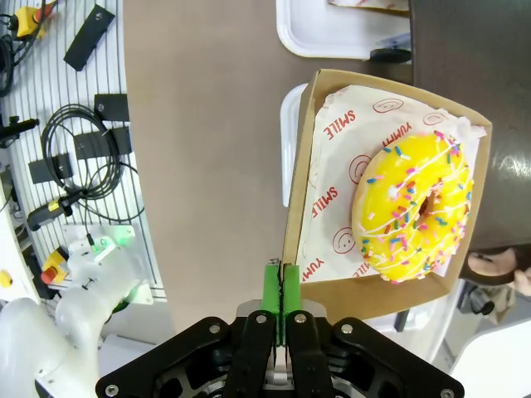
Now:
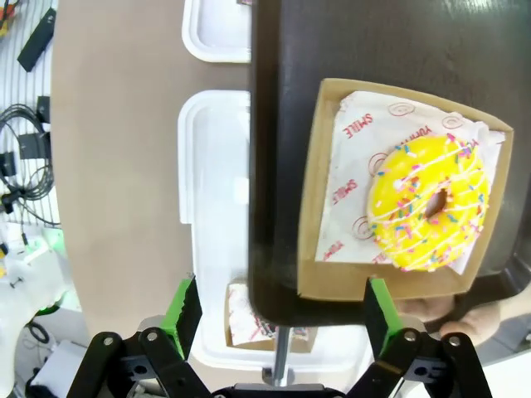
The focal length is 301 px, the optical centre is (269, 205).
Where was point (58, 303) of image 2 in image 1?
[127, 299]
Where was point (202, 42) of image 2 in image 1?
[296, 38]
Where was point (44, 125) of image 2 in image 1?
[105, 123]
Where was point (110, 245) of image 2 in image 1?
[204, 234]
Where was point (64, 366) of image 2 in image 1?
[112, 360]
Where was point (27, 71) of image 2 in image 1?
[77, 70]
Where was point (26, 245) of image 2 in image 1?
[92, 245]
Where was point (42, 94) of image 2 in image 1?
[98, 92]
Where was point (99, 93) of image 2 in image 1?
[187, 87]
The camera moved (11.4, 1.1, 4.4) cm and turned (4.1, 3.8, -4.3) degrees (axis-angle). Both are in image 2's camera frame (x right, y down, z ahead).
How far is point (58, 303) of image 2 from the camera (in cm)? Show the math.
Match in image 1: (127, 299)
Lens distortion: too large to triangulate
Depth ~ 65.0 cm
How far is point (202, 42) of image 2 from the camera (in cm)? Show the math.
Match in image 1: (296, 38)
Lens distortion: too large to triangulate
Depth ~ 34.1 cm
